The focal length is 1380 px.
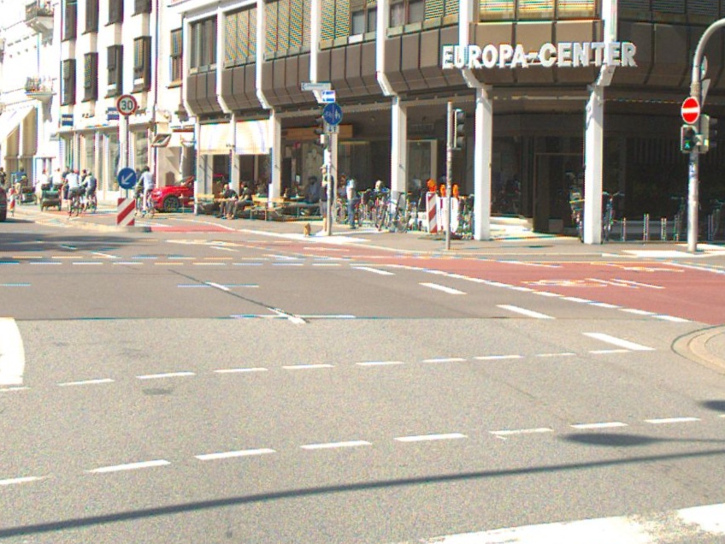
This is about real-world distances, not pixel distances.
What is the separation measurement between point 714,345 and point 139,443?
767 centimetres

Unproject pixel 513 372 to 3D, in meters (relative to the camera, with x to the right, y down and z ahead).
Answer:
(1.30, 0.82, 12.05)

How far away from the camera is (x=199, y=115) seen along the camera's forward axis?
180 ft

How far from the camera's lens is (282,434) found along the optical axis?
346 inches

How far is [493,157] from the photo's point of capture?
43.4 meters

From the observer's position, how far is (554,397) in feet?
35.2

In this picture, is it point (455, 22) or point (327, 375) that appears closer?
point (327, 375)

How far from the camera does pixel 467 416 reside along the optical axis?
969 centimetres

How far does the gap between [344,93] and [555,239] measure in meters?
10.1

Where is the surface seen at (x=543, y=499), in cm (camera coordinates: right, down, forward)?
(91, 109, 708)

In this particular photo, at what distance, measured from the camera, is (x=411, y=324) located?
1524cm

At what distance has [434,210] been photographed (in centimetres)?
3613

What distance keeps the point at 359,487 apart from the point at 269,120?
41.4 m

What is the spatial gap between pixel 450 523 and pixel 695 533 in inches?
46.5

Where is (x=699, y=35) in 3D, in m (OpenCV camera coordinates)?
(8.03, -5.37, 33.04)

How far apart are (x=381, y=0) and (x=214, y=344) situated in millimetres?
27150

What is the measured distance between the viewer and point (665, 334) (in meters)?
15.4

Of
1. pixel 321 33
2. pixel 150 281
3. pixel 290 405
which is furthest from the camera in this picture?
pixel 321 33

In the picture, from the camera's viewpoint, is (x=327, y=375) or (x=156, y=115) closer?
(x=327, y=375)

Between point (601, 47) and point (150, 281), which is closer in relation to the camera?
point (150, 281)

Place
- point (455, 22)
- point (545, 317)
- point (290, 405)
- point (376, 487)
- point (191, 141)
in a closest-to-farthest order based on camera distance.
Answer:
point (376, 487), point (290, 405), point (545, 317), point (455, 22), point (191, 141)

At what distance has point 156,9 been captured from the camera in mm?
58457

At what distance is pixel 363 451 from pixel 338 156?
35.7m
